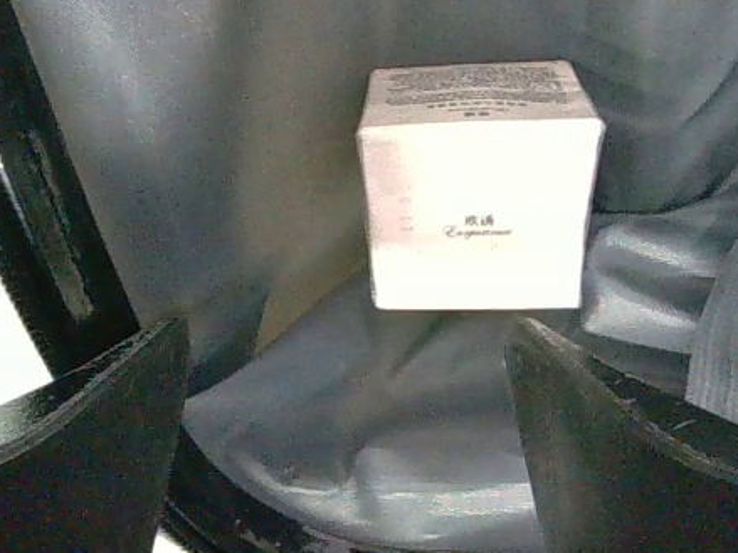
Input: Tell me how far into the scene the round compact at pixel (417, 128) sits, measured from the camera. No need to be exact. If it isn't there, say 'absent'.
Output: absent
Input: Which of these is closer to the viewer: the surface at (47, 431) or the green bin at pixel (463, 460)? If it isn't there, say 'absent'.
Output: absent
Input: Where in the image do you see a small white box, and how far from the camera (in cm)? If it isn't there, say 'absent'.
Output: (478, 184), 15 centimetres
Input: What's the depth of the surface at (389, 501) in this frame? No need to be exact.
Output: Close to 17 centimetres.
